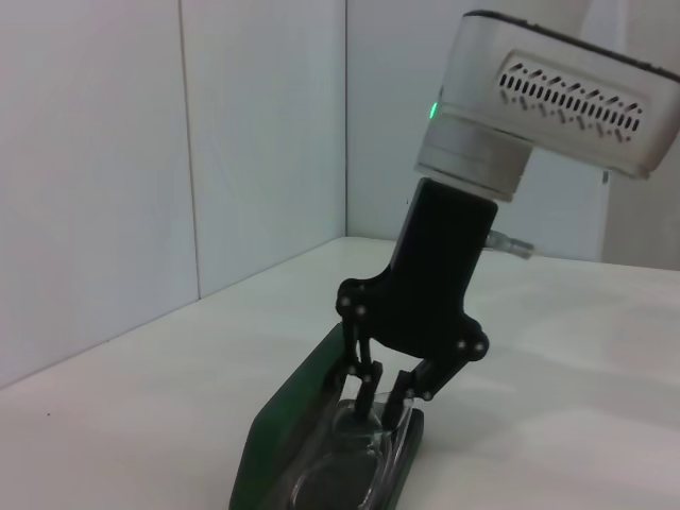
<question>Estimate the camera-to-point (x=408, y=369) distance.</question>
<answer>571 mm</answer>
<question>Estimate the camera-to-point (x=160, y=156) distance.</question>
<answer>652 mm</answer>
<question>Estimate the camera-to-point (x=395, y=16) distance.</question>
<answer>923 mm</answer>
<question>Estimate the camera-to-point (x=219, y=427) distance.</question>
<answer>479 mm</answer>
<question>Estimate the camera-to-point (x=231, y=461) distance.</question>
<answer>436 mm</answer>
